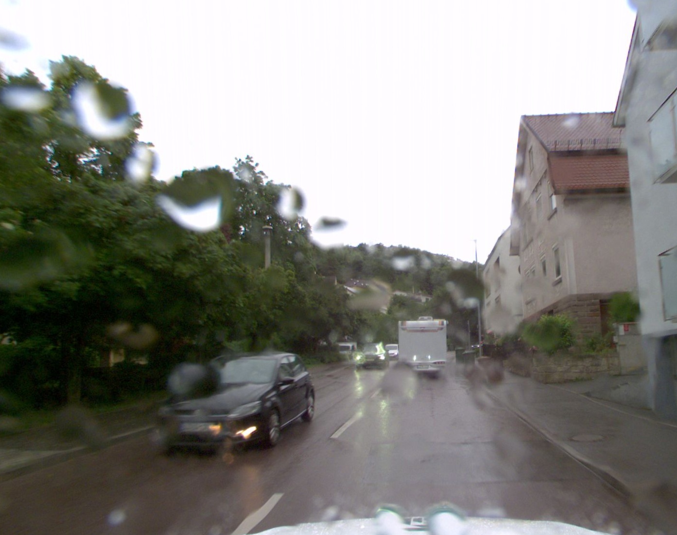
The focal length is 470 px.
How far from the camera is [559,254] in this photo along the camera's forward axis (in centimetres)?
1854

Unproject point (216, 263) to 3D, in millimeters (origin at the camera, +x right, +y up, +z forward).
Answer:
(-2670, 10, 11450)

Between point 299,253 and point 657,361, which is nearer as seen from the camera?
point 657,361

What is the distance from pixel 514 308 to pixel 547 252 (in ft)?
44.9

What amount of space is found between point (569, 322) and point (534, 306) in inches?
351

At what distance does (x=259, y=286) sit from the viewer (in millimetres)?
18371

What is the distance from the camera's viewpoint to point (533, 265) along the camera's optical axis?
75.7ft

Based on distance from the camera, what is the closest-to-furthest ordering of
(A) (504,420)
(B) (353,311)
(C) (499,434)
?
(C) (499,434)
(A) (504,420)
(B) (353,311)

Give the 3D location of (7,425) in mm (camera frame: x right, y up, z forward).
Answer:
(-6438, -3158, 10193)

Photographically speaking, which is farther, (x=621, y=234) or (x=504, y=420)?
(x=621, y=234)

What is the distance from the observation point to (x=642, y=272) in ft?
37.1

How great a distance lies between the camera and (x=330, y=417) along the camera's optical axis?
9.76 meters

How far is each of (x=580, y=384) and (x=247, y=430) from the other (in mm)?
9860

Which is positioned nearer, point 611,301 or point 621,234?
point 611,301

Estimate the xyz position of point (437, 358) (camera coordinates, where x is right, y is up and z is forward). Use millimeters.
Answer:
(4463, -3997, 20279)

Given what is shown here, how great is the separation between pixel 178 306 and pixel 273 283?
6225mm

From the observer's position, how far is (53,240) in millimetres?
9444

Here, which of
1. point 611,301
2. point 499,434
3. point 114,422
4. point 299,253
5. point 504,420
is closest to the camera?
point 499,434

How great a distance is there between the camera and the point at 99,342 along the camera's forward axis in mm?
21920

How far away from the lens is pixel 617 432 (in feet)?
21.0

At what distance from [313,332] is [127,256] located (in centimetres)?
2402

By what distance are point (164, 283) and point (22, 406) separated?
5.39 meters

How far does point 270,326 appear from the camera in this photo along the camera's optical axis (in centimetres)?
2097
